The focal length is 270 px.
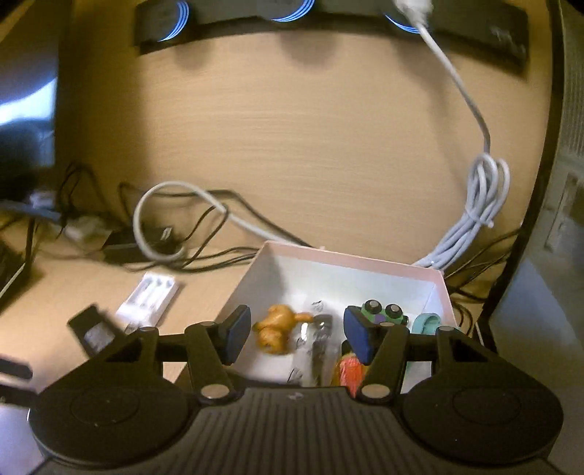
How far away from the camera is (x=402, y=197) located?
0.29 metres

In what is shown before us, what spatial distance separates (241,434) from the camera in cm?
4.3

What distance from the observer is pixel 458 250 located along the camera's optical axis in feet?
0.85

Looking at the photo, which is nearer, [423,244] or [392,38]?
[392,38]

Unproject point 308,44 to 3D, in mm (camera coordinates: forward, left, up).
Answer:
(233, -11, 214)

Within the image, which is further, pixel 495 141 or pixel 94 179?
pixel 94 179

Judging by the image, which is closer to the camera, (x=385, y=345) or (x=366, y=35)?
(x=385, y=345)

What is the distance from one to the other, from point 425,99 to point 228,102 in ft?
0.73

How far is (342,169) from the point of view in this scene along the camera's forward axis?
11.55 inches

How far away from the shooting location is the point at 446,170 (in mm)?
261

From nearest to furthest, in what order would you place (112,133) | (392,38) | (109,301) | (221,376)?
(221,376) < (392,38) < (109,301) < (112,133)

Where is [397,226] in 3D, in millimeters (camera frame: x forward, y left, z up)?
(308, -117, 23)

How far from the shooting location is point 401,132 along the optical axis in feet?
0.84

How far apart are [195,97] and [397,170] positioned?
0.26 m

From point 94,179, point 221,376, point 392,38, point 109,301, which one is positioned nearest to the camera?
point 221,376

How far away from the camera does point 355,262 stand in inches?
10.86

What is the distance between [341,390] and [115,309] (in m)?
0.31

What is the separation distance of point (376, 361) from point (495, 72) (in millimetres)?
311

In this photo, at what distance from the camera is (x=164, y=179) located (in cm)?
35.9

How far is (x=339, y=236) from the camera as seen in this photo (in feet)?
1.09

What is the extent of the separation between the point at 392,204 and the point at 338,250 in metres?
0.09

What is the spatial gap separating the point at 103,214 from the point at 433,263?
1.792 ft

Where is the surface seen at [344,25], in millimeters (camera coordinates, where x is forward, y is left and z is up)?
(211, -47, 228)
